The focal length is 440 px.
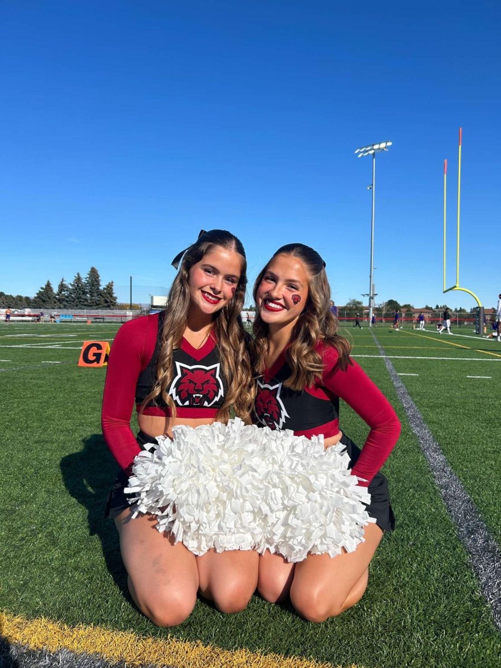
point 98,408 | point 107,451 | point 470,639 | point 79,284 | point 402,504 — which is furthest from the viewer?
point 79,284

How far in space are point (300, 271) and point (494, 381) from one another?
6039mm

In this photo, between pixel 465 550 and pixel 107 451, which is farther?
pixel 107 451

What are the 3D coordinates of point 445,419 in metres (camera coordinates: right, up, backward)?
(1.98, -0.87, -4.47)

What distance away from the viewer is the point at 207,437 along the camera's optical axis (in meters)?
1.78

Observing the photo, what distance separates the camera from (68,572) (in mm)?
1866

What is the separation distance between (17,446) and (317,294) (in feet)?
9.38

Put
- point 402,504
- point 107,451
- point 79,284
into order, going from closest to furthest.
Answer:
point 402,504
point 107,451
point 79,284

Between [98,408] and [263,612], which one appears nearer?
[263,612]

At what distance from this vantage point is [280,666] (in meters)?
1.37

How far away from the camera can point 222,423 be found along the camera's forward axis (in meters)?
2.01

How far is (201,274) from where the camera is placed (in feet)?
7.13

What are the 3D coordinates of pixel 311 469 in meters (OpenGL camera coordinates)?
(0.23, -0.51, -1.66)

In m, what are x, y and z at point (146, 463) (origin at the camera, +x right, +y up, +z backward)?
(-0.41, -0.51, -1.73)

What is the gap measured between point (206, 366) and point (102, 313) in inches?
1765

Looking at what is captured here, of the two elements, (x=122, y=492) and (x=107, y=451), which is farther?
(x=107, y=451)

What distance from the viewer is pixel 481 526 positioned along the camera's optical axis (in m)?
2.27

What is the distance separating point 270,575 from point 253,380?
2.85 feet

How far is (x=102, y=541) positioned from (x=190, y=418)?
0.73m

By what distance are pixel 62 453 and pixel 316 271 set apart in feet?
8.13

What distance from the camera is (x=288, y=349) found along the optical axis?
2043 millimetres

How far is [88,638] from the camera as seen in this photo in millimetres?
1479

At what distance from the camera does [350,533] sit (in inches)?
64.9
